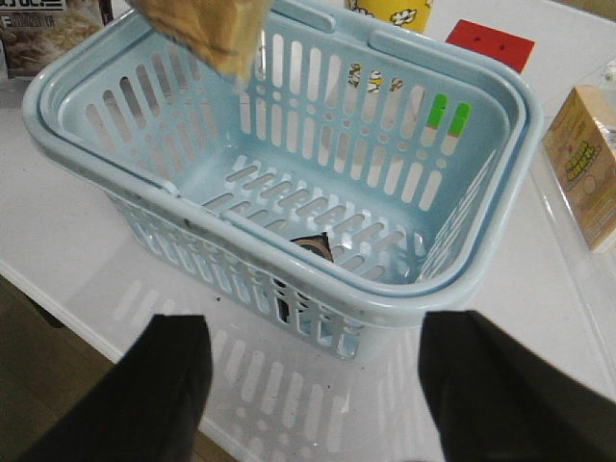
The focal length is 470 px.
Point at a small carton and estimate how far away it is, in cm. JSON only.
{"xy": [580, 137], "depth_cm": 48.6}
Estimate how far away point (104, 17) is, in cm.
54.7
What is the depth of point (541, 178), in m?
0.535
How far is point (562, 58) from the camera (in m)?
0.668
